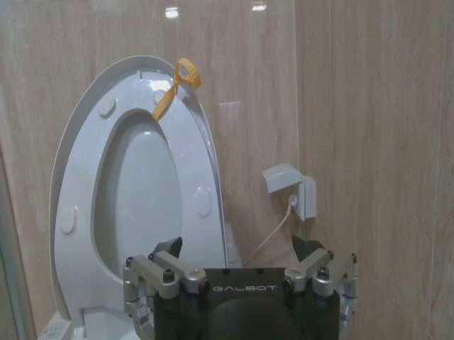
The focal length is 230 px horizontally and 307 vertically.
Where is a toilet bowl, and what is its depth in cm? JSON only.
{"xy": [135, 185], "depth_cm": 55.9}
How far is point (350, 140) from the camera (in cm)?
49.0
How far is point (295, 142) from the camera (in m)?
0.81
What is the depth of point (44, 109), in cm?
78.2
